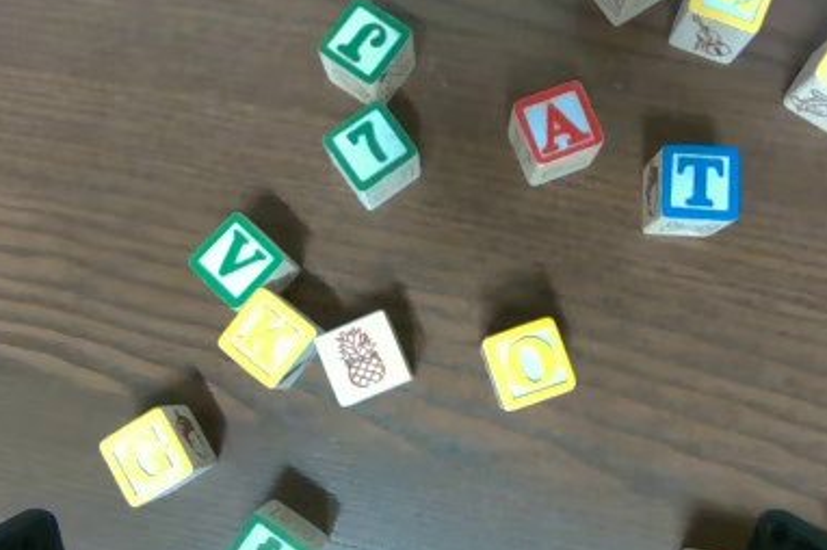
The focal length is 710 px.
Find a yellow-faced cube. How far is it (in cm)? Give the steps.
Location: (524, 354)
Edge pixels: (490, 377), (566, 352)
Size in pixels = √((566 - 490)² + (377 - 352)²) = 80 px
Real size ≈ 3.1 cm
Depth = focal length · real size / size in pixels = 710 · 3.1 / 80 = 27.5 cm
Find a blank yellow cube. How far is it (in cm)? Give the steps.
Location: (159, 453)
Edge pixels: (115, 476), (198, 429)
Size in pixels = √((198 - 115)² + (476 - 429)²) = 95 px
Real size ≈ 3.7 cm
Depth = focal length · real size / size in pixels = 710 · 3.7 / 95 = 27.7 cm
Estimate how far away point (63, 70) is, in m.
0.338
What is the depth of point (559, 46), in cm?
32.0
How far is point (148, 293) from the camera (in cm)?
32.1
